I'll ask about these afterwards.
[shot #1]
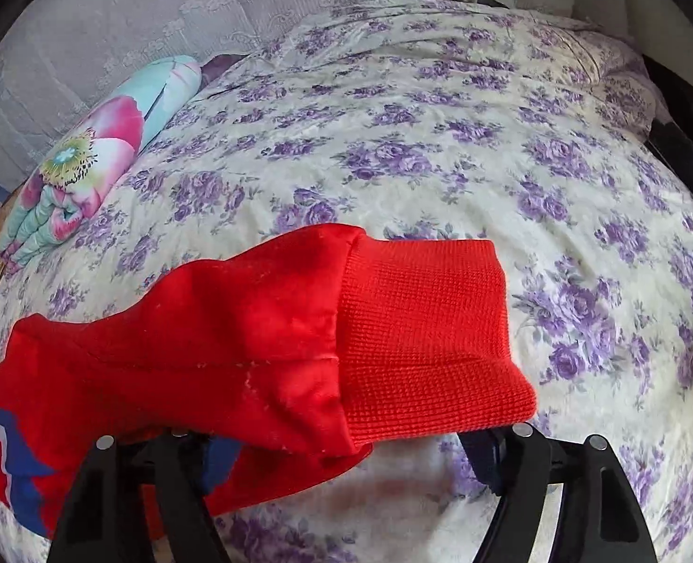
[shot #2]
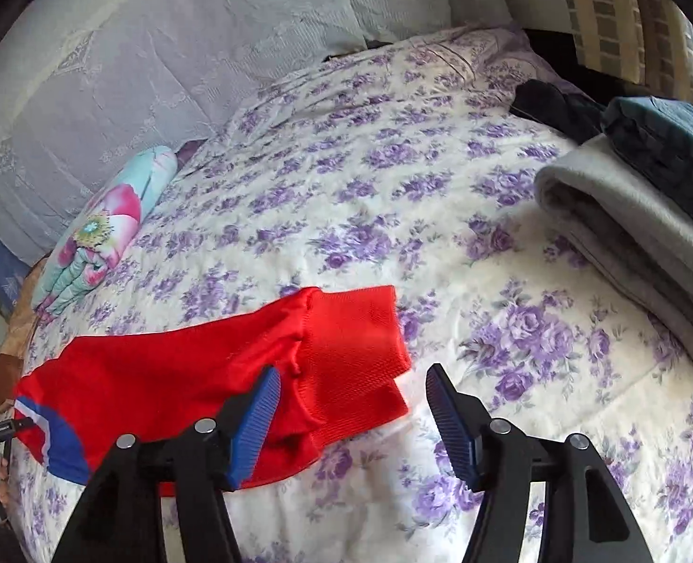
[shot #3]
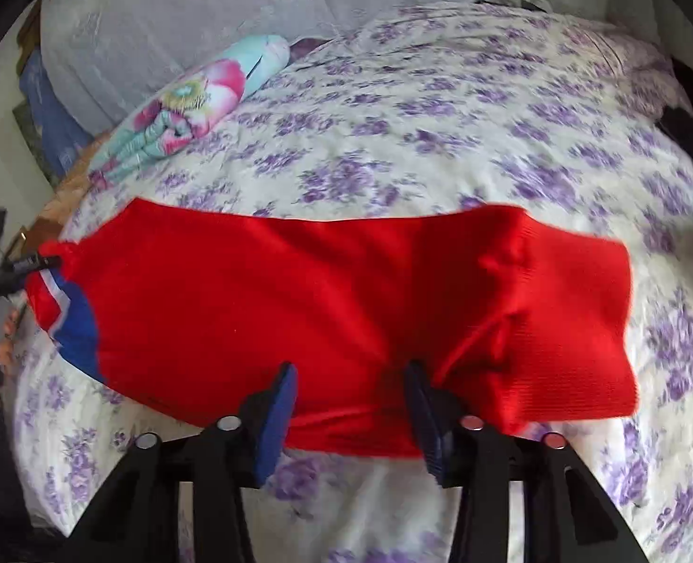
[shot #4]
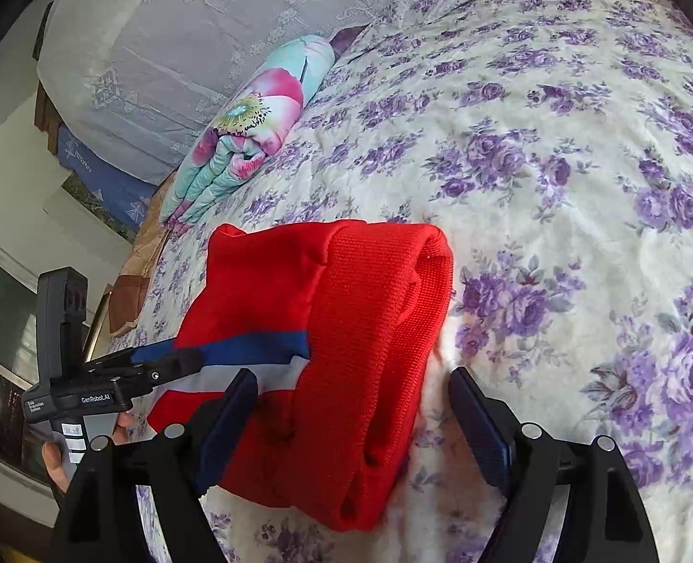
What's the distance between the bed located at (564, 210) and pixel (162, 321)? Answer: ~51.7 centimeters.
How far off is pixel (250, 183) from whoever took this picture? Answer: ~39.7 centimeters.
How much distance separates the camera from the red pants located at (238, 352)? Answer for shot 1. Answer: ~7.6 centimeters.
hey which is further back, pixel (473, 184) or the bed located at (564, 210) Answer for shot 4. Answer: Pixel (473, 184).
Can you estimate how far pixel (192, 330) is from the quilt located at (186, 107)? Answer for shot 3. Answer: ~39.0 centimeters.
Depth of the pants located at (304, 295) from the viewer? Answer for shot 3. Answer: ~15.1 centimeters.
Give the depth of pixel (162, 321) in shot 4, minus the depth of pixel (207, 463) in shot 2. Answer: 35.2 centimeters.
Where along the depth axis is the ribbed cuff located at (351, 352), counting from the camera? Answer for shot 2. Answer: ~13.1 centimeters.
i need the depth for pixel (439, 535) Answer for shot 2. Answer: ~8.5 centimeters.
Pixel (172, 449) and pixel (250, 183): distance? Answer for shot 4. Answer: ~39.9 centimeters.
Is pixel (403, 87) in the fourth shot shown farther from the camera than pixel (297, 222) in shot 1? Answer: Yes.
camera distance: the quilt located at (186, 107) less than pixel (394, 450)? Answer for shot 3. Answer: No.
